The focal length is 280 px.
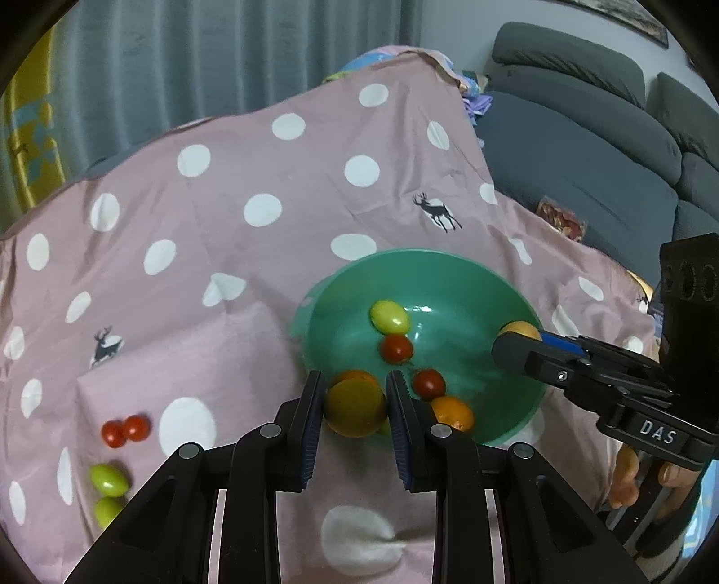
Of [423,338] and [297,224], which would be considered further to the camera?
[297,224]

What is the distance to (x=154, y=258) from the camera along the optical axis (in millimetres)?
372

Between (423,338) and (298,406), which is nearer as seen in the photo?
(298,406)

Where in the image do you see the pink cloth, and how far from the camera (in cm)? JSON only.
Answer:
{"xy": [225, 225], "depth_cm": 42.2}

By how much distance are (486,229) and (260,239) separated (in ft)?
1.39

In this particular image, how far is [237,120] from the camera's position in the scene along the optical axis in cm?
43.1

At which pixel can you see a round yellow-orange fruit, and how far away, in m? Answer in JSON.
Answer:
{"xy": [355, 411], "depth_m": 0.100}

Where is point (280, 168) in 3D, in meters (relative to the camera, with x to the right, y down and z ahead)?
(-0.145, -0.261, 0.462)

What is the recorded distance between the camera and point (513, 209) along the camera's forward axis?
1.740 ft

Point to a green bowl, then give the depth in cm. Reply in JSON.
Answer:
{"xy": [450, 274], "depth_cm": 28.3}

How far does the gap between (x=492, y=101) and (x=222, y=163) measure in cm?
73.9

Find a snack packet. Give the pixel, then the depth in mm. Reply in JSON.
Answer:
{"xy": [562, 218], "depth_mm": 450}

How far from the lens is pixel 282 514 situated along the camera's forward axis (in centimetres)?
16.8

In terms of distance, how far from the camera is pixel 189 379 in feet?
0.80

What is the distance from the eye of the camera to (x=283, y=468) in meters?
0.07

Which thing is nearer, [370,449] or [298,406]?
[298,406]

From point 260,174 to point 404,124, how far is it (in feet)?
0.98

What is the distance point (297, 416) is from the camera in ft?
0.29

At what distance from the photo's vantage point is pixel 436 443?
0.236 feet

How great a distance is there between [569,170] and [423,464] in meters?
0.72

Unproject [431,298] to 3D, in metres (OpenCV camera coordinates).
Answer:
(0.083, -0.009, 0.304)

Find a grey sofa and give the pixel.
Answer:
(584, 148)
